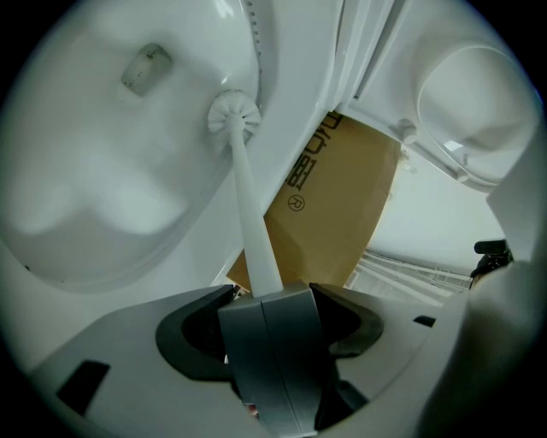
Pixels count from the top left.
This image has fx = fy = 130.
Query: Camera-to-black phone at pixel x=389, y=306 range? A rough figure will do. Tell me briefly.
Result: I don't see a black phone.
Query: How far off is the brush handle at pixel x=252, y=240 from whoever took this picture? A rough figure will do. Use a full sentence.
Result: The z-distance from the camera to the brush handle at pixel x=252, y=240 is 4 inches.
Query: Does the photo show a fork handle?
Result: nope
